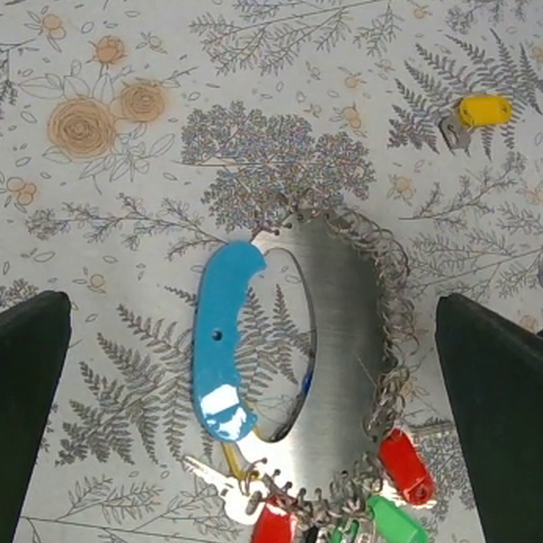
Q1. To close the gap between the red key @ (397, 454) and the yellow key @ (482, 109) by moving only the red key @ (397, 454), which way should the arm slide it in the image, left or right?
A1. right

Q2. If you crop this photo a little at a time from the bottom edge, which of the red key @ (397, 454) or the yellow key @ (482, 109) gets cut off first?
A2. the red key

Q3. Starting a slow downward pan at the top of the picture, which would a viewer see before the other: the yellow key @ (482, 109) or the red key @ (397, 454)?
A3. the yellow key

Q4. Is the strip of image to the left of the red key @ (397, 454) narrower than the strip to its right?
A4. no

